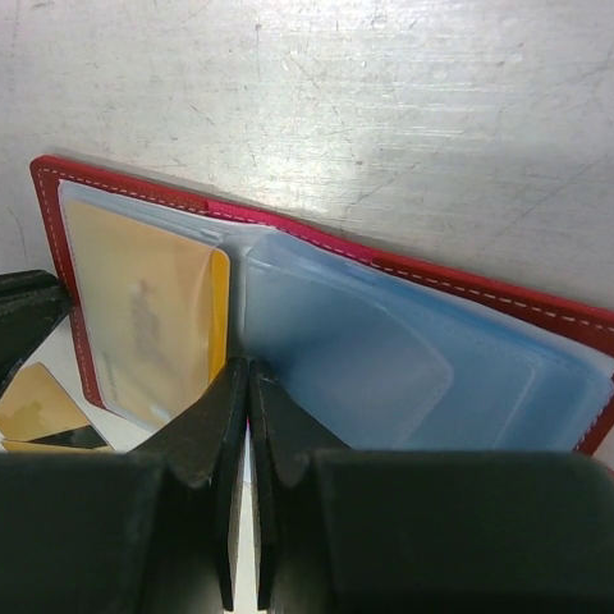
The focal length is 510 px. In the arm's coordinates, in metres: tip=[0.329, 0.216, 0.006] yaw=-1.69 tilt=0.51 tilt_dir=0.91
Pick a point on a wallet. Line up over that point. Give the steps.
Wallet: at (406, 352)
Spot straight below the gripper: (253, 360)
Gap right in the image ≈ 0.042 m
Gap up in the image ≈ 0.019 m
Image right, in the arm's axes = (cos(yaw), sin(yaw)) = (cos(-1.69), sin(-1.69)) = (-0.119, -0.993)
Image up, in the arm's axes = (-sin(yaw), cos(yaw)) = (0.993, -0.119)
Move = gap right × image right + gap up × image up = 0.042 × (-0.119, -0.993) + 0.019 × (0.993, -0.119) = (0.014, -0.044) m
New position = tip + move = (0.329, 0.216) + (0.014, -0.044) = (0.343, 0.172) m
Length of the move = √(0.014² + (-0.044)²) = 0.046 m
Already lined up (within 0.02 m)? 0.046 ≥ 0.02, so no
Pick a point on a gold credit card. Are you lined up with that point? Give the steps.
Gold credit card: at (152, 287)
Spot straight below the gripper: (253, 360)
Gap right in the image ≈ -0.032 m
Gap up in the image ≈ 0.019 m
Image right, in the arm's axes = (cos(yaw), sin(yaw)) = (cos(-1.69), sin(-1.69)) = (-0.119, -0.993)
Image up, in the arm's axes = (-sin(yaw), cos(yaw)) = (0.993, -0.119)
Move = gap right × image right + gap up × image up = -0.032 × (-0.119, -0.993) + 0.019 × (0.993, -0.119) = (0.023, 0.030) m
New position = tip + move = (0.329, 0.216) + (0.023, 0.030) = (0.352, 0.246) m
Length of the move = √(0.023² + 0.030²) = 0.038 m
Lined up (within 0.02 m)? 0.038 ≥ 0.02, so no
